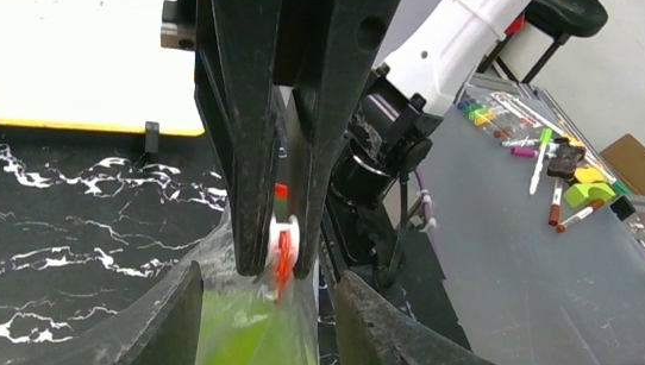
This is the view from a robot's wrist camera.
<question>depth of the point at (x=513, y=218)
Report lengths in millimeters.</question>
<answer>690 mm</answer>
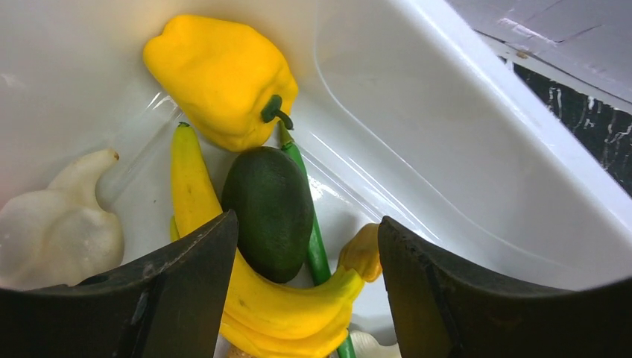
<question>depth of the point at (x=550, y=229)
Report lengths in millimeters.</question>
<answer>193 mm</answer>
